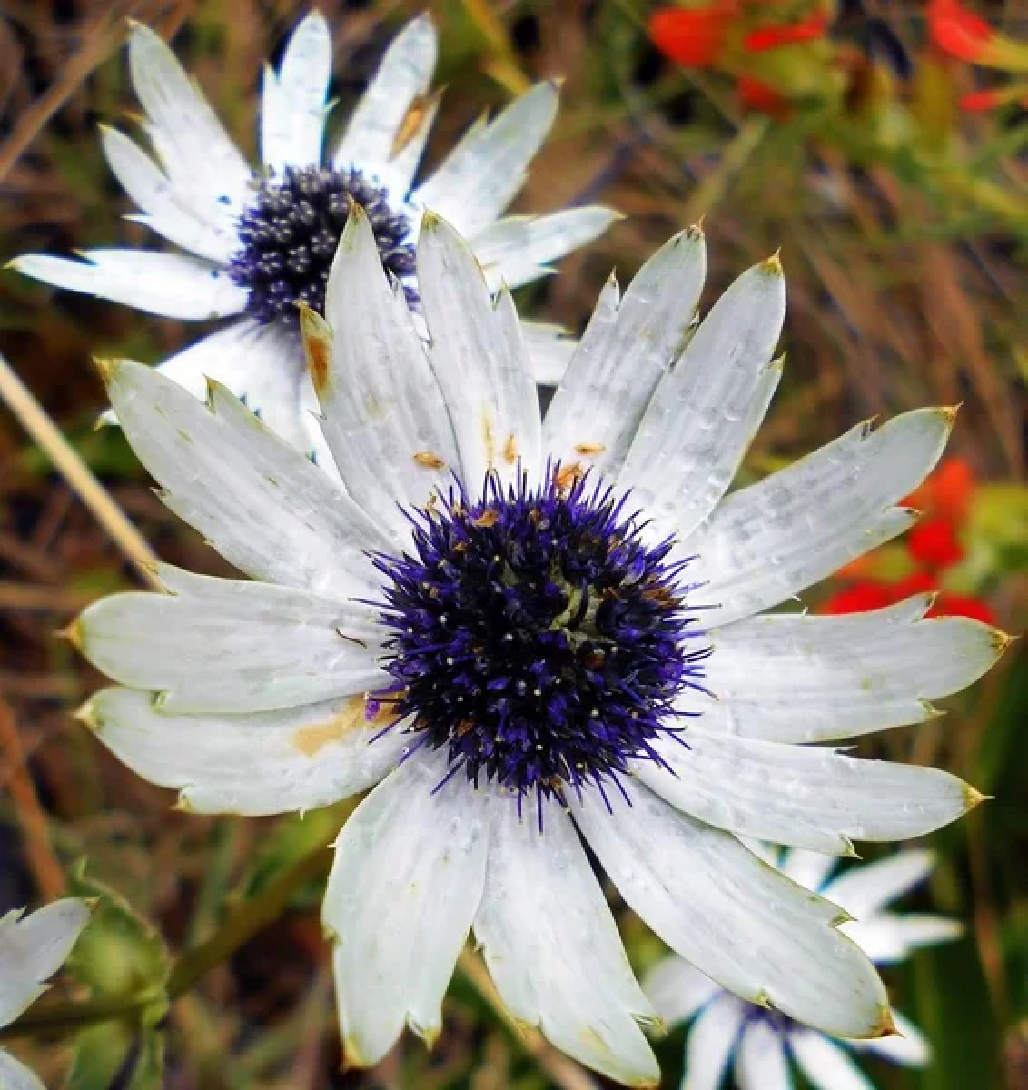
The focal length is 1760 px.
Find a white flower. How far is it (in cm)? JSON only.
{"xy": [306, 209], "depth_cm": 13.0}
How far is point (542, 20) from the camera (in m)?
0.192
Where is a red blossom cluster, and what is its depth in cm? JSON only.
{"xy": [921, 553], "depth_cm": 14.9}
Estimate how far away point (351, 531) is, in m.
0.113
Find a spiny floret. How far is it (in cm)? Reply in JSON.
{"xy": [536, 634], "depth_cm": 11.1}
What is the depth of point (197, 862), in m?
0.168
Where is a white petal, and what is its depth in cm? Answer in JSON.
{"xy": [801, 792], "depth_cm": 11.4}
